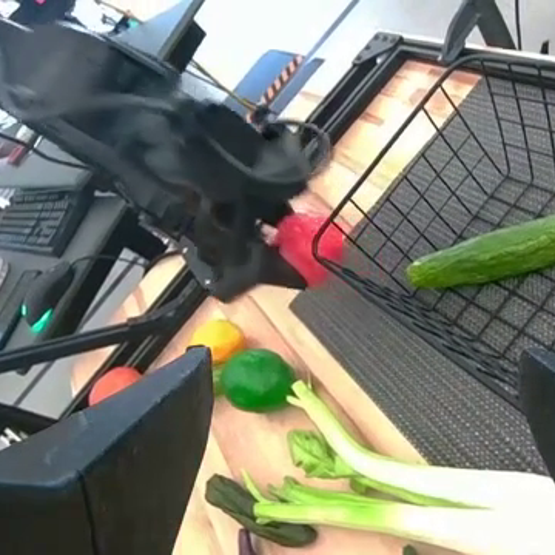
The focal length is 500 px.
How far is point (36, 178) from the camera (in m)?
1.135
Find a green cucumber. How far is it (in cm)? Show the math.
Location: (520, 248)
Edge pixels: (499, 229), (511, 275)
Span in pixels = √((511 - 499)² + (275 - 229)²) = 48 px
Physical span ≈ 4.2 cm
Depth = focal length × physical span / span in pixels = 500 × 4.2 / 48 = 43.8 cm
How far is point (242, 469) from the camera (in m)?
0.523
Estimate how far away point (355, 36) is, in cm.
252.2
